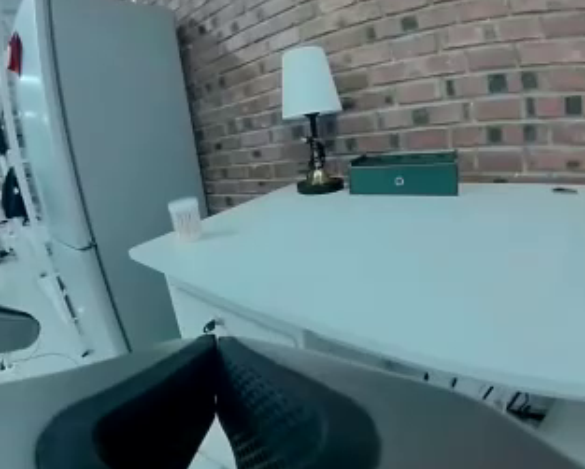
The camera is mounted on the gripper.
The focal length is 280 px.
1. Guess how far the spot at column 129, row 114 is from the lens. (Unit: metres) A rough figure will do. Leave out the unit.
0.80
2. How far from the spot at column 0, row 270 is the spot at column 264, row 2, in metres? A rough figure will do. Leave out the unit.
3.94
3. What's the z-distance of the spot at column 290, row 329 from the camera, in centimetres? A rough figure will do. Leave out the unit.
40
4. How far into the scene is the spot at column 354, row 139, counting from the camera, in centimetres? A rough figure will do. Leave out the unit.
84
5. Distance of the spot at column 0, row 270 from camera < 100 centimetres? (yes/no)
No
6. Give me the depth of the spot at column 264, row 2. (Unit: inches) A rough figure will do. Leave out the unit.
31
